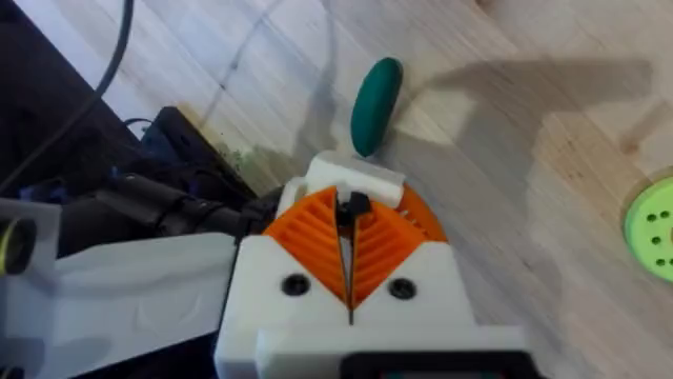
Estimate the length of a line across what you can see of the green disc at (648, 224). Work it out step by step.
Physical span ≈ 6.7 cm
Opposite edges: (648, 187), (648, 270)
Span in pixels = 270 − 187 = 83 px
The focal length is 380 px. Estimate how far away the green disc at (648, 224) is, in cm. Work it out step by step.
Depth = focal length × physical span / span in pixels = 380 × 6.7 / 83 = 30.7 cm
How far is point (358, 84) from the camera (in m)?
0.368
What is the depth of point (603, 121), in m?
0.313
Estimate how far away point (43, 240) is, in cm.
15.3
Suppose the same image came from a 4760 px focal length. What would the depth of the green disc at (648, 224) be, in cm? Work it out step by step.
Depth = focal length × physical span / span in pixels = 4760 × 6.7 / 83 = 384.2 cm
